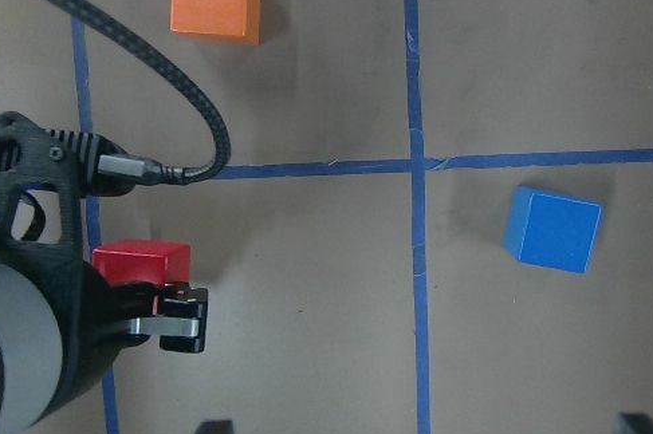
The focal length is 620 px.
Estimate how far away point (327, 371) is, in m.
0.486
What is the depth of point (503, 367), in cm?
48.6
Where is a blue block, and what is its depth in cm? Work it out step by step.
Position in the image: (551, 232)
Opposite edges: (509, 221), (594, 239)
Apparent size = √((594 − 509)² + (239 − 221)²) = 87 px
Actual size ≈ 6.1 cm
Depth = focal length × actual size / apparent size = 620 × 6.1 / 87 = 43.5 cm
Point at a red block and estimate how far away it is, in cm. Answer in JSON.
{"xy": [128, 260], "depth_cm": 39.1}
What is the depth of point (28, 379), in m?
0.229
